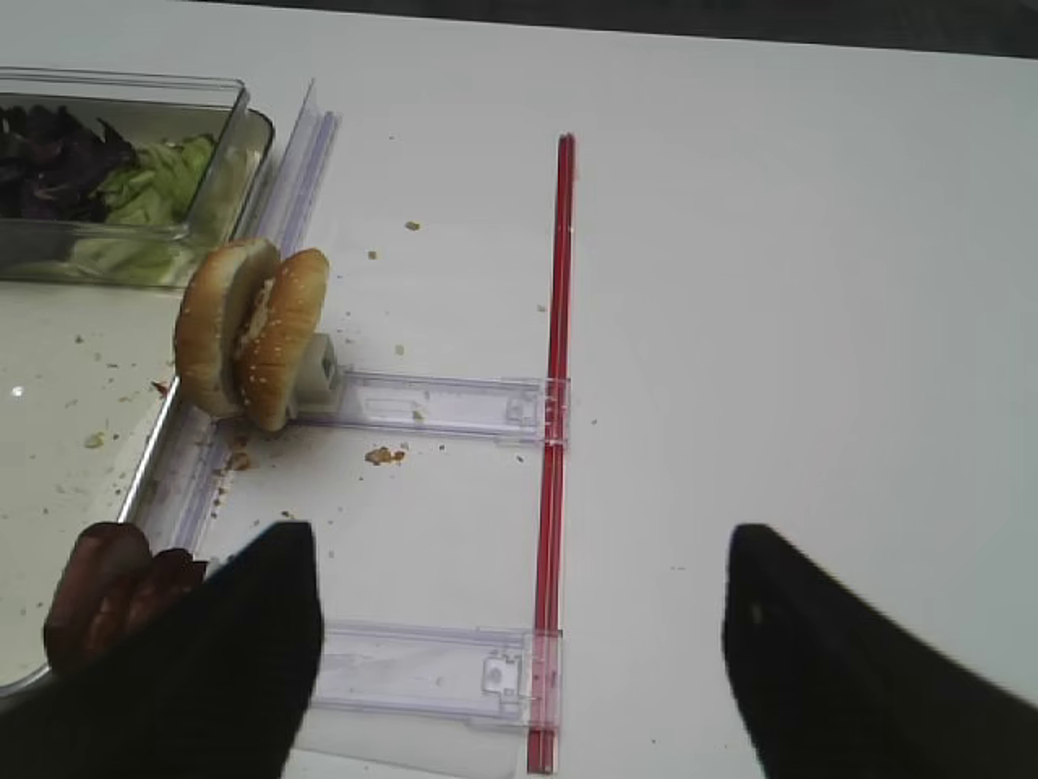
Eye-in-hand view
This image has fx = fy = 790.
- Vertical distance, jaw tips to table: 22.7 centimeters.
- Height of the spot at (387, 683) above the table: 0.0 centimeters.
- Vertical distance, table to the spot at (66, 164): 2.2 centimeters.
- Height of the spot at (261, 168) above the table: 1.7 centimeters.
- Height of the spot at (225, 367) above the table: 6.5 centimeters.
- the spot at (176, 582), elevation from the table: 5.2 centimeters.
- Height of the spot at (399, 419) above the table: 0.0 centimeters.
